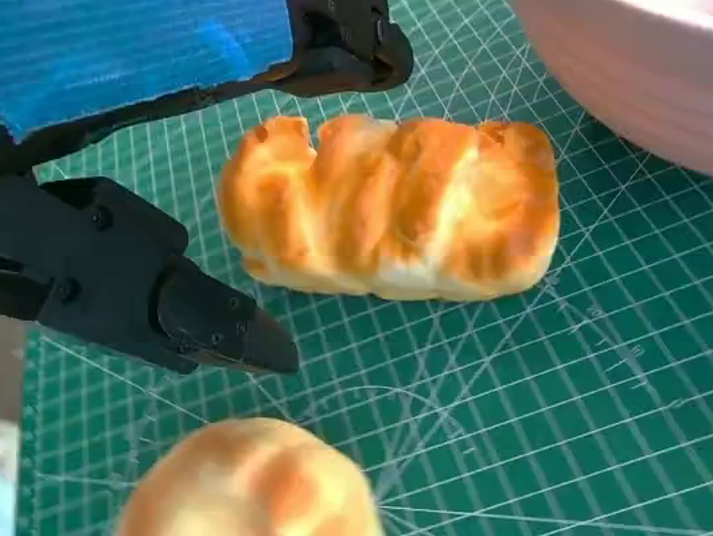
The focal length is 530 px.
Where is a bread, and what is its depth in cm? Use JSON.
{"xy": [421, 209], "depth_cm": 15.3}
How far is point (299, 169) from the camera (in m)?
0.175
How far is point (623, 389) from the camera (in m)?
0.152
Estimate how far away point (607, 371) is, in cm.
15.6
